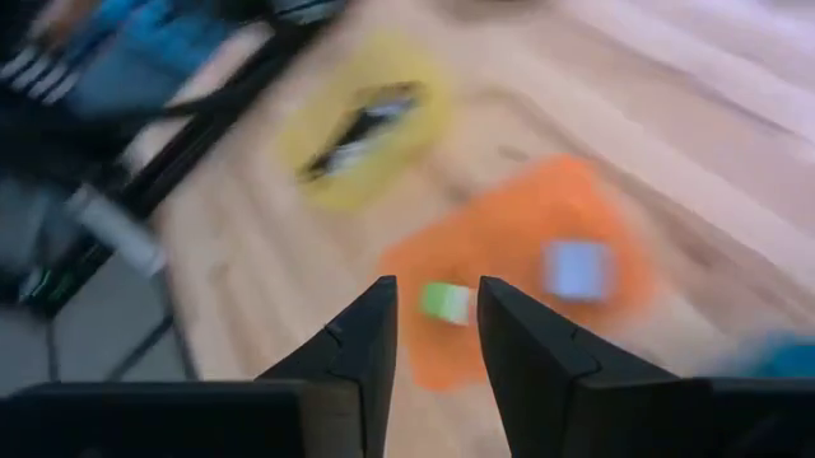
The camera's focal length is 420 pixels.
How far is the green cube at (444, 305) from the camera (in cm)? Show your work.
True span ≈ 3.2 cm
Endpoints: (444, 319), (445, 282)
Span in the image = √((445 − 444)² + (319 − 282)²) = 37 px
Depth = focal length × true span ÷ span in the image = 420 × 3.2 ÷ 37 = 36.3 cm
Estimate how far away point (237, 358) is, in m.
0.477
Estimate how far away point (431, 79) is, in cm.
48.6
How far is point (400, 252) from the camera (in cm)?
42.8
